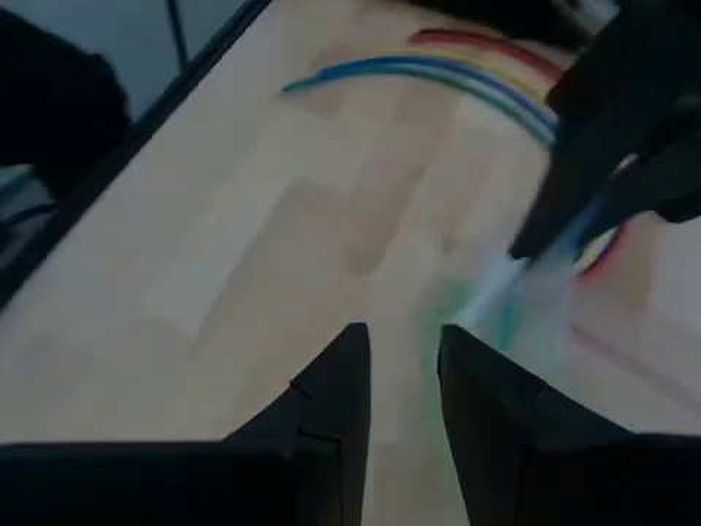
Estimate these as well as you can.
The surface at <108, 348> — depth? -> 287 mm
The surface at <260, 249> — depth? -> 321 mm
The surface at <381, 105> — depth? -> 385 mm
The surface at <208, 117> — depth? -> 377 mm
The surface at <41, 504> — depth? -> 37 mm
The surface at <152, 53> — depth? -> 416 mm
